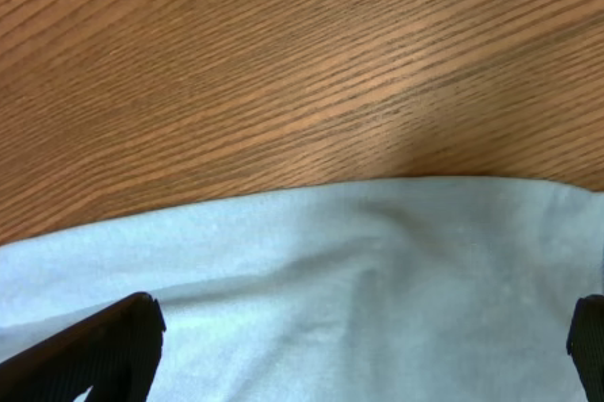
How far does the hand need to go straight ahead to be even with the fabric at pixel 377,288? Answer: 10.6 cm
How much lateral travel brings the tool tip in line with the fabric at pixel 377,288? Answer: Right: 0.5 cm
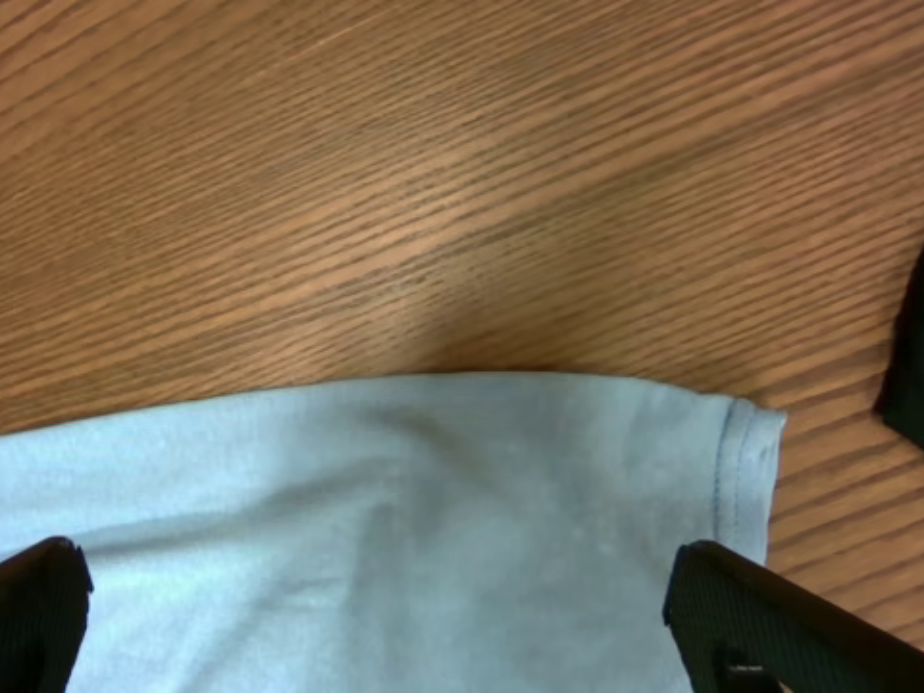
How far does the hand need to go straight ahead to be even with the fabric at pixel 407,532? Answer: 10.5 cm
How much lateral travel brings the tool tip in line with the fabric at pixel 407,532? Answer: Right: 1.0 cm
